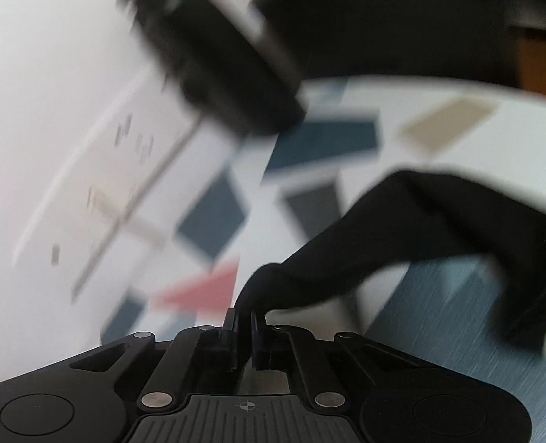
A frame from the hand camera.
Check: the dark blurred bulk at pixel x=218, y=56 nearer than 0.6 m to camera? Answer yes or no. Answer: yes
Taking depth into account, what's the distance between the spot at pixel x=2, y=279 and the dark blurred bulk at pixel x=218, y=56? (Unit: meters) A rough figure will do. Digits only. Answer: 0.36
From the camera, how far is the spot at pixel x=184, y=17? (Unit: meters) A rough figure will do. Digits only. Answer: 0.23
